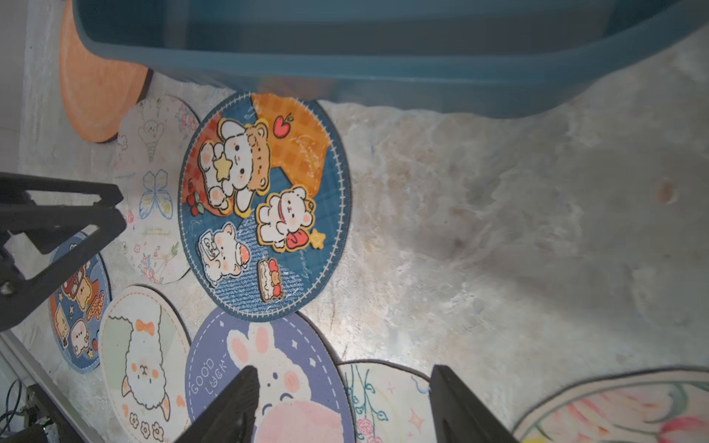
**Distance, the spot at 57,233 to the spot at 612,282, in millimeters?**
About 340 mm.

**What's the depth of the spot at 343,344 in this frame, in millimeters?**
About 184 mm.

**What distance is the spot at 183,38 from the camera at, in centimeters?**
About 23.3 cm.

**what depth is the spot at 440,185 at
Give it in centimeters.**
About 15.3 cm.

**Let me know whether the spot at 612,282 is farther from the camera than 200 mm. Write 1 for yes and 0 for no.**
0

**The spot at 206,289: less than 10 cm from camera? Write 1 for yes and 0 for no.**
0

